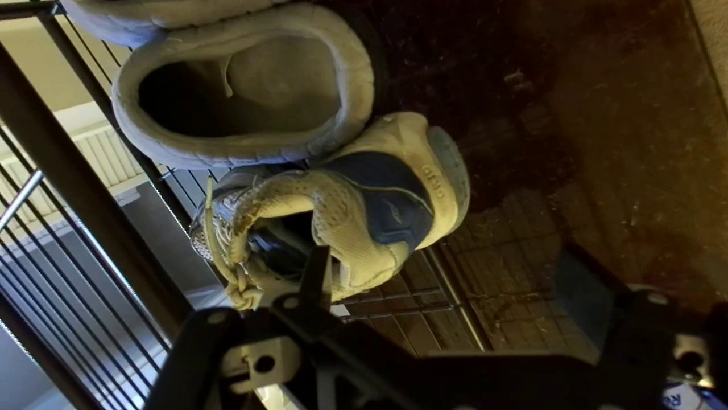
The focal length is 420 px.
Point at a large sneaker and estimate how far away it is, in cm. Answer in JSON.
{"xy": [380, 200], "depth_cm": 20.3}
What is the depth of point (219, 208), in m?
0.258
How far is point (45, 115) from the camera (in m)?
0.147
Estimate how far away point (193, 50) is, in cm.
25.5
